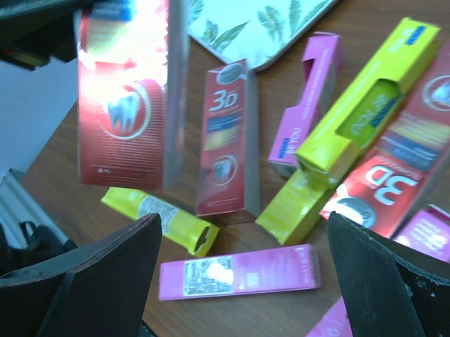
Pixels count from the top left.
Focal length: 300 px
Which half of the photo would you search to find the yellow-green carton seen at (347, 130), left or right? Right.
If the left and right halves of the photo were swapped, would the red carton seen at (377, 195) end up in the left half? Yes.
